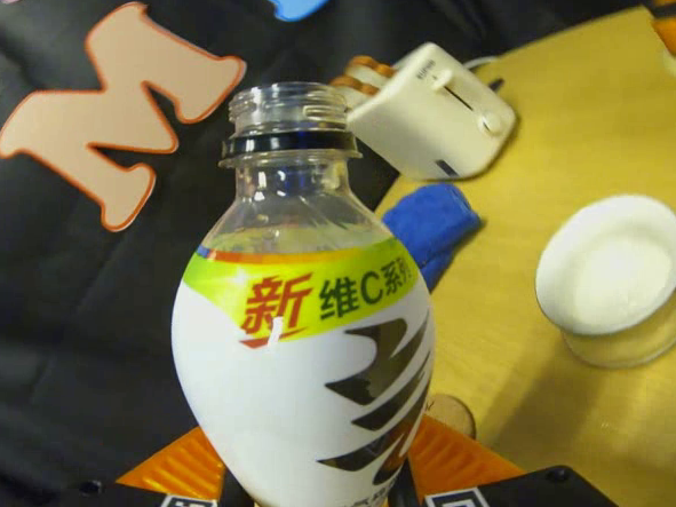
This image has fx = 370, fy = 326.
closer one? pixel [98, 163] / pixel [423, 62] Pixel [423, 62] is nearer.
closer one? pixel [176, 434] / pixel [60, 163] Pixel [60, 163] is nearer.
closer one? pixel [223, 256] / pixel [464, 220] Pixel [223, 256] is nearer.
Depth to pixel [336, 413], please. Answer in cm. Roughly 6.6 centimetres from the viewpoint.
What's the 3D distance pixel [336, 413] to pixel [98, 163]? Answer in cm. Around 60.4 centimetres.
